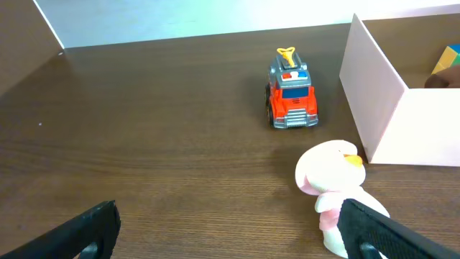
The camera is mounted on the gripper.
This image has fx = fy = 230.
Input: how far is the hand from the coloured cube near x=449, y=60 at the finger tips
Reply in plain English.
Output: The gap is 39.6 cm.
